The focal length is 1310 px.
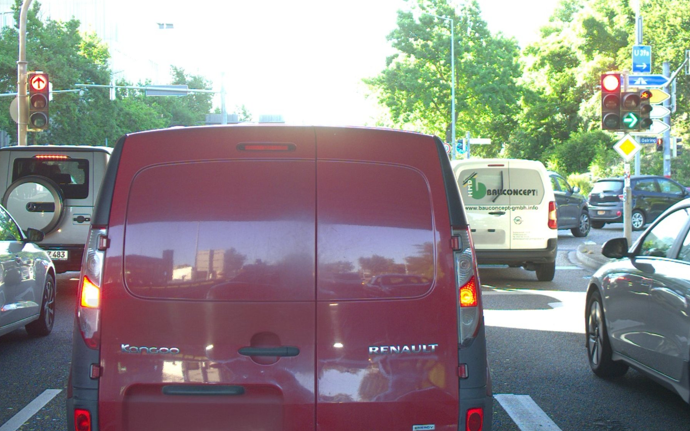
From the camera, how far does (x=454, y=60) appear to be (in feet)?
249

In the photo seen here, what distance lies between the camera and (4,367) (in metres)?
10.8

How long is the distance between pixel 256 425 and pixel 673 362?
4120mm

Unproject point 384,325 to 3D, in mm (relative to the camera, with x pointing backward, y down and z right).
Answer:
(-5085, 422, 153)

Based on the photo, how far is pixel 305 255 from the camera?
5091 millimetres

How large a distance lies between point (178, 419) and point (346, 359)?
27.1 inches

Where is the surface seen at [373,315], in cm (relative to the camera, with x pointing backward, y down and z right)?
(-511, 39, 11)

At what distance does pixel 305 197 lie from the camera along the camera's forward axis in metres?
5.11

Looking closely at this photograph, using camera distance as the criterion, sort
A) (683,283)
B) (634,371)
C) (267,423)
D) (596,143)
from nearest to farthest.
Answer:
1. (267,423)
2. (683,283)
3. (634,371)
4. (596,143)

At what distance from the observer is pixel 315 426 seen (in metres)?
5.04

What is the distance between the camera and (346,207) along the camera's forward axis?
5.12 meters

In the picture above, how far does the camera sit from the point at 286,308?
5.04 m

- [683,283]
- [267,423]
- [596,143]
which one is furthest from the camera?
[596,143]

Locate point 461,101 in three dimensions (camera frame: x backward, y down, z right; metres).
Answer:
(-73.95, -6.36, 6.56)

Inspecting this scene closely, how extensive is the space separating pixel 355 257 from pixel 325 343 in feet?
1.14

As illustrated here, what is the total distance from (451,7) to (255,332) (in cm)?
6857

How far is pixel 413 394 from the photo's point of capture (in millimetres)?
5113

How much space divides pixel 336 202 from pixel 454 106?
238 ft

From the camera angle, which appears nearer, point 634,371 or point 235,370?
point 235,370

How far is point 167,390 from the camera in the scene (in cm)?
507

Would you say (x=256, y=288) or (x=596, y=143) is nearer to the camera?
(x=256, y=288)

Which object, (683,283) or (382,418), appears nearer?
(382,418)

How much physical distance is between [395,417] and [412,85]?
68.9m
